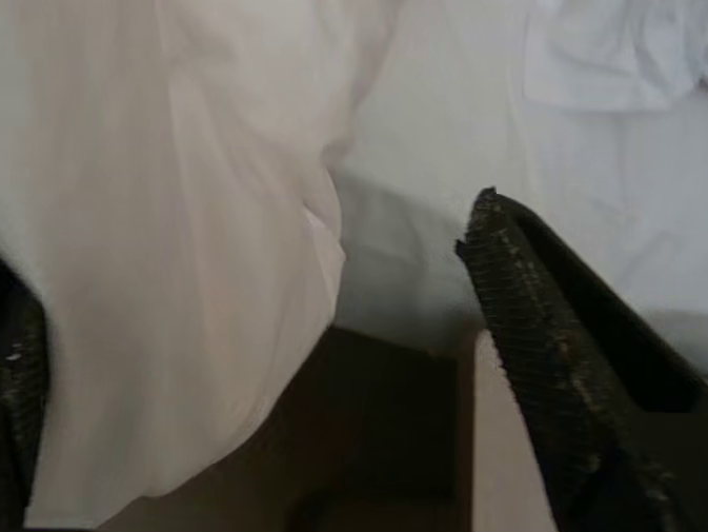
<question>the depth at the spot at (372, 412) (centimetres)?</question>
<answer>94 cm.</answer>
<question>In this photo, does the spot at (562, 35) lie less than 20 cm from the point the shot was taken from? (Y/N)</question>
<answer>N.</answer>
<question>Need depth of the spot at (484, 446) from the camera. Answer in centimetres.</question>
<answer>46 cm.</answer>
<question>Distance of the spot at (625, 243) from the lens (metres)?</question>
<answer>0.50 m.</answer>
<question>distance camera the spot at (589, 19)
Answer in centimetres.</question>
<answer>47 cm.</answer>
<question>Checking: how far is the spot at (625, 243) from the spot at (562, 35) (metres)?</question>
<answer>0.15 m.</answer>
